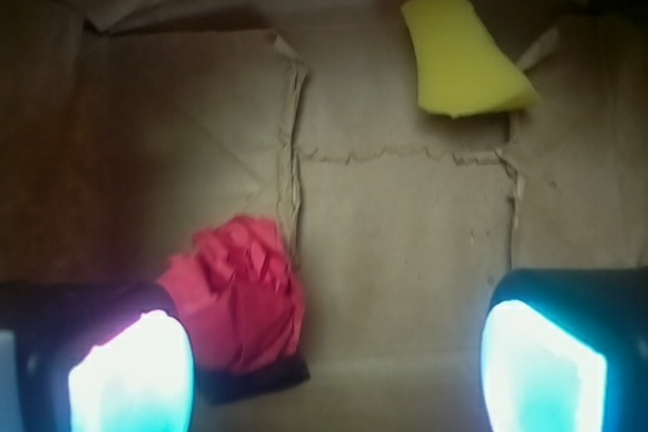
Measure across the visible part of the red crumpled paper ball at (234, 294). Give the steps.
Physical size ≈ 5.6 cm
Endpoints: (207, 227), (263, 366)
Apparent size = √((263 − 207)² + (366 − 227)²) = 150 px
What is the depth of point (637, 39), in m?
0.173
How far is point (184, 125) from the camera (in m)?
0.199
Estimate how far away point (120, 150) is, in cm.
19.8
